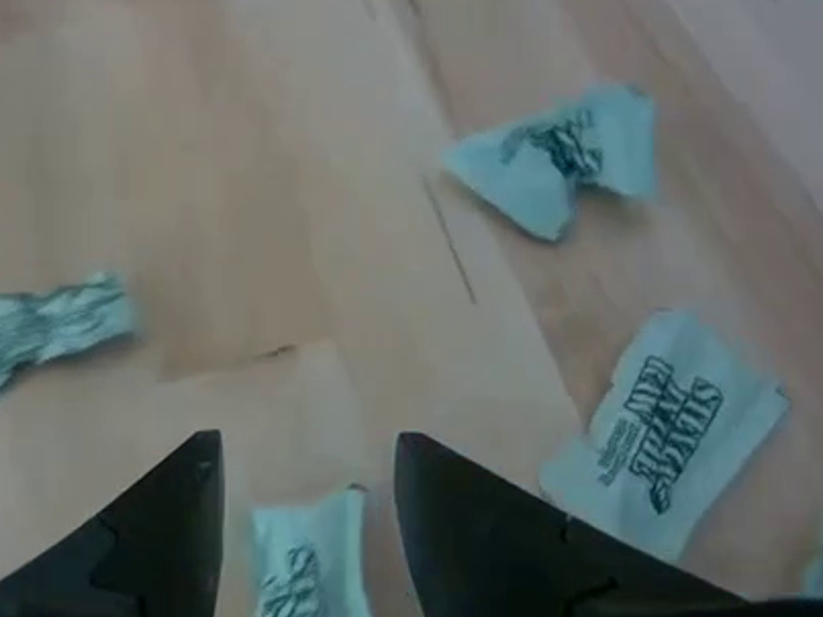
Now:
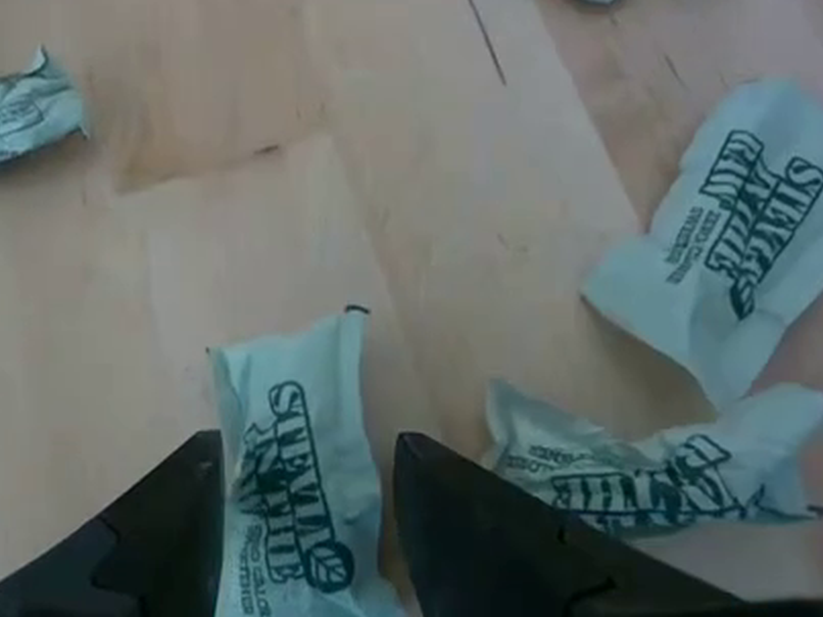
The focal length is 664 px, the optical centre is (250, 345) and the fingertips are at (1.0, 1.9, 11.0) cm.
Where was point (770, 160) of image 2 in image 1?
[679, 380]
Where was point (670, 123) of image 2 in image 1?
[604, 342]
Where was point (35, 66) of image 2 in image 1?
[97, 281]
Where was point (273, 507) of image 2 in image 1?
out of view
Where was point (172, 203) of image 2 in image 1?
[204, 391]
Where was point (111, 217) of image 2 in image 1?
[153, 401]
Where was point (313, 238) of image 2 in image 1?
[319, 427]
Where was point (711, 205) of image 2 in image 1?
[633, 419]
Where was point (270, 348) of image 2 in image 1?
[288, 515]
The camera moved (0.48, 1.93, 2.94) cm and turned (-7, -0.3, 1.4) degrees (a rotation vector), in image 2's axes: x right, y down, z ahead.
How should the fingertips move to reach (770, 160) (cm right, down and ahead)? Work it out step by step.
In image 1: (679, 380)
Lens distortion: small
With the camera's turn undone = (679, 380) rotated by (7, 0.3, -1.4) degrees = (685, 288)
Shift in y = 288 − 160 = 128 px
Pixels from centre = 288 − 345 = -57 px
Depth = (focal length × move down − pixels from centre × move ahead) ÷ shift = (664 × 1.93 − (-57) × 2.94) ÷ 128 = (1281.52 − (-167.58)) ÷ 128 = 1449.1 ÷ 128 = 11.3 cm
Right of the camera ≈ 9.0 cm
Down from the camera ≈ -3.2 cm
From the fingertips = (right, down, depth) − fingertips = (9.0, -3.2, 11.3) − (1.0, 1.9, 11.0) = (8.0, -5.1, 0.3) cm
Would the fingertips close on that exact spot? no
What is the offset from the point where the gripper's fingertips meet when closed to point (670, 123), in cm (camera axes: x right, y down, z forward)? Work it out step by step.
In image 1: (604, 342)
Lens distortion: small
With the camera's turn undone = (604, 342) rotated by (7, 0.3, -1.4) degrees = (610, 251)
Shift in y = 251 − 123 = 128 px
Pixels from centre = 251 − 345 = -94 px
Depth = (focal length × move down − pixels from centre × move ahead) ÷ shift = (664 × 1.93 − (-94) × 2.94) ÷ 128 = (1281.52 − (-276.36)) ÷ 128 = 1557.88 ÷ 128 = 12.2 cm
Right of the camera = (x − centre x) × depth ÷ focal length = (670 − 250) × 12.2 ÷ 664 = 7.7 cm
Down from the camera = (y − centre y) × depth ÷ focal length = (123 − 345) × 12.2 ÷ 664 = -4.1 cm
From the fingertips = (right, down, depth) − fingertips = (7.7, -4.1, 12.2) − (1.0, 1.9, 11.0) = (6.7, -6.0, 1.2) cm
Would the fingertips close on that exact spot? no
